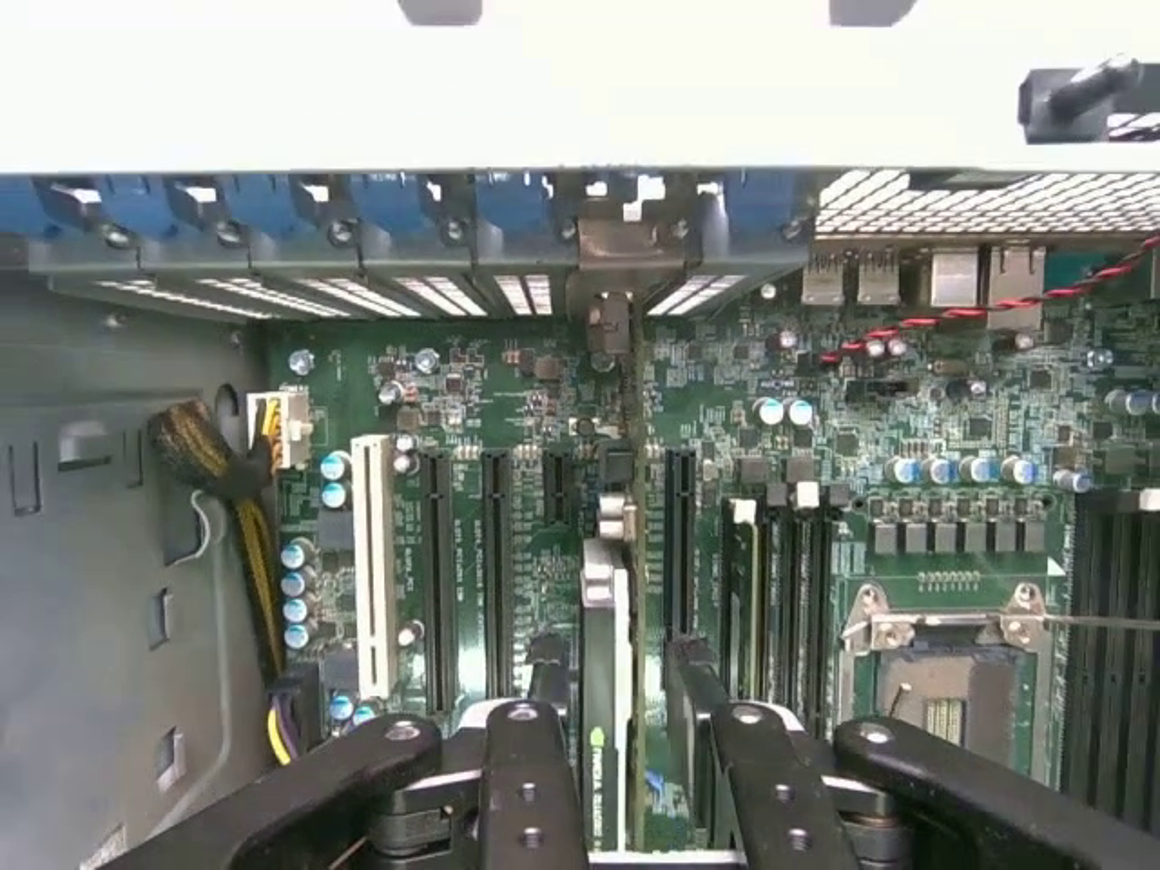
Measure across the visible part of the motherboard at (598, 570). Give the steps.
Actual size ~ 27.3 cm
Edge pixels: (283, 610), (1075, 511)
Size in the image = sqrt((1075 - 283)**2 + (610 - 511)**2) = 798 px
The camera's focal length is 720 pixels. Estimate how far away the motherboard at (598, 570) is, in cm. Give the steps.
Distance = focal length * actual size / size in the image = 720 * 27.3 / 798 = 24.6 cm
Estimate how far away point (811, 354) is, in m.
0.23
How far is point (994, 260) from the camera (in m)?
0.21
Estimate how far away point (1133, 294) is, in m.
0.23
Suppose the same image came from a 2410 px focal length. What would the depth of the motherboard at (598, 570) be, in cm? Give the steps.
Distance = focal length * actual size / size in the image = 2410 * 27.3 / 798 = 82.4 cm
